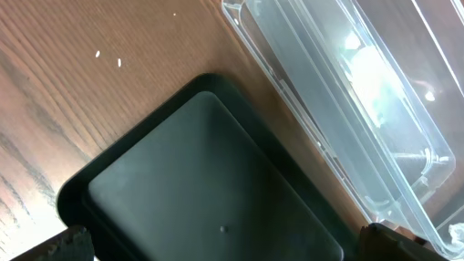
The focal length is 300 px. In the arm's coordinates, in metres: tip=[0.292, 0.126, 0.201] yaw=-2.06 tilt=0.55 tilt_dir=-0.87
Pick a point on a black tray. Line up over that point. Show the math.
Black tray: pixel (203, 181)
Where the gripper would land: (176, 179)
Offset right in the picture ≈ 0.027 m
Offset up in the picture ≈ -0.002 m
Picture right, in the arm's axes = (cos(yaw), sin(yaw)) = (cos(-2.06), sin(-2.06)) = (-0.470, -0.883)
Picture up, in the arm's axes = (-sin(yaw), cos(yaw)) = (0.883, -0.470)
Move = offset right * picture right + offset up * picture up = 0.027 * (-0.470, -0.883) + (-0.002) * (0.883, -0.470) = (-0.014, -0.023) m
Target = tip + move = (0.292, 0.126) + (-0.014, -0.023) = (0.278, 0.103) m
Length of the move = sqrt((-0.014)^2 + (-0.023)^2) = 0.027 m
Already lined up (within 0.02 m)? 0.027 >= 0.02, so no
